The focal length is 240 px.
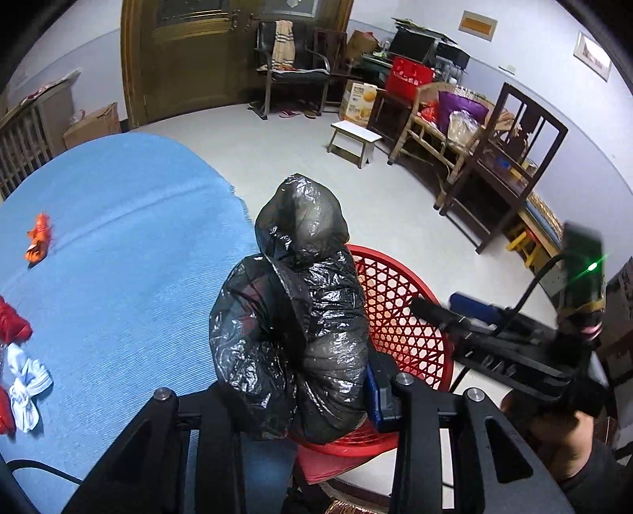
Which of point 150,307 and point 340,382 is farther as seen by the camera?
point 150,307

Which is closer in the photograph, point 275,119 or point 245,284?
point 245,284

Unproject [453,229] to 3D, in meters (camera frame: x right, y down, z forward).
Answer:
(0.851, -0.259, 1.312)

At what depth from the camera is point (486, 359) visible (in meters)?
0.10

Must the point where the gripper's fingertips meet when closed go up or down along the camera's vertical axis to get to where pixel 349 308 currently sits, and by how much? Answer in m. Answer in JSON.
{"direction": "up", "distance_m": 0.019}

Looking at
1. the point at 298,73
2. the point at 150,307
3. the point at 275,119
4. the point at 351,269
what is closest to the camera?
the point at 351,269

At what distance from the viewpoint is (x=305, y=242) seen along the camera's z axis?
10.7 cm

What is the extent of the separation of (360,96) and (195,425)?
235.1 centimetres

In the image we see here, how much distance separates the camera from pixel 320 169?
4.658 ft

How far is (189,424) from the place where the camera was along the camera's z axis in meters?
0.06

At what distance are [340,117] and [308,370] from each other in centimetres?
247.6

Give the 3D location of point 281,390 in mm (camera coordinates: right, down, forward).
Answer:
(-12, 44, 82)

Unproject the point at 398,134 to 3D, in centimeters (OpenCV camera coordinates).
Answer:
(60.6, -99.5, 148.9)

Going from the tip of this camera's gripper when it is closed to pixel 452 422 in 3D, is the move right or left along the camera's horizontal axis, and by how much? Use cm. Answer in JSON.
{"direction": "right", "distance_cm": 4.8}

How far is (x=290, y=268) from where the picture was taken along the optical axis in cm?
10.7

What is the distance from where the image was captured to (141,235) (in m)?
0.21

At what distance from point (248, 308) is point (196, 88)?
2642mm

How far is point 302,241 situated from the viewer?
107 millimetres

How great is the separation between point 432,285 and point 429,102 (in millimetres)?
1244

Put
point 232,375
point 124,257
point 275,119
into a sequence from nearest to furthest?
point 232,375 < point 124,257 < point 275,119

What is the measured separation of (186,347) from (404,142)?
5.800 feet

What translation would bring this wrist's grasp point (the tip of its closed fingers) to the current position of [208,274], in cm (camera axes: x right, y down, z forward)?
(-9.5, -3.2, 7.3)

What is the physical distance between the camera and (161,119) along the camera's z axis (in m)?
1.71

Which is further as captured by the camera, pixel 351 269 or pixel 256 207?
pixel 256 207

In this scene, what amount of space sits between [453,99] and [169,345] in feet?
5.64

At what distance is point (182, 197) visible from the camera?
25.3 cm

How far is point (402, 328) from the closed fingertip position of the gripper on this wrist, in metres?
0.20
